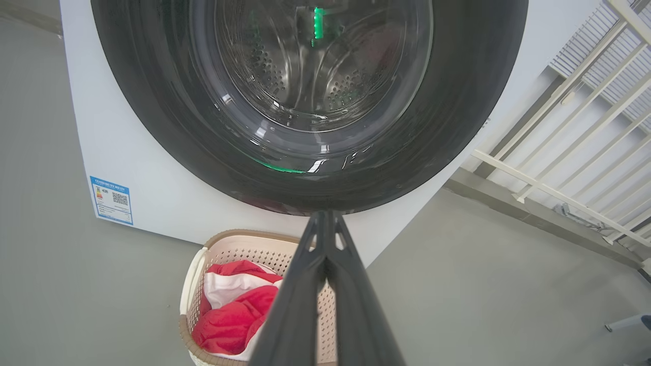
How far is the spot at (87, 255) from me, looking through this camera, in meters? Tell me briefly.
The spot at (87, 255) has a depth from the camera of 0.449 m.

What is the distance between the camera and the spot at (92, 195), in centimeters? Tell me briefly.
The spot at (92, 195) appears at a camera distance of 45.4 cm.

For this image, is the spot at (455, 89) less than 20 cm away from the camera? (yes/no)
no

